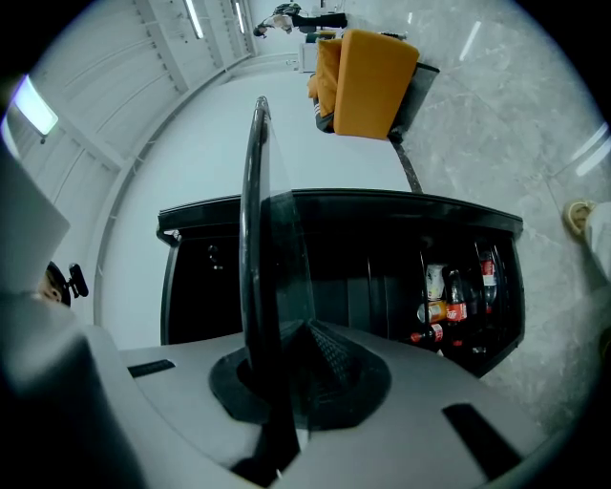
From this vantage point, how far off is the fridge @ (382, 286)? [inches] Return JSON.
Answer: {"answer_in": 18.4}
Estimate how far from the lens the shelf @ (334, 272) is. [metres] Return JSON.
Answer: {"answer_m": 0.494}
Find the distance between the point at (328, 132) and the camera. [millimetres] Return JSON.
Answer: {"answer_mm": 833}
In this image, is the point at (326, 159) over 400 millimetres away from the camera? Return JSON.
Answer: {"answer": true}
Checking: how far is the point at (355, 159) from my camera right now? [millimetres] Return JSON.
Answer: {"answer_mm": 755}
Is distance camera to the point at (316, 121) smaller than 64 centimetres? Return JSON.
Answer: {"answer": false}
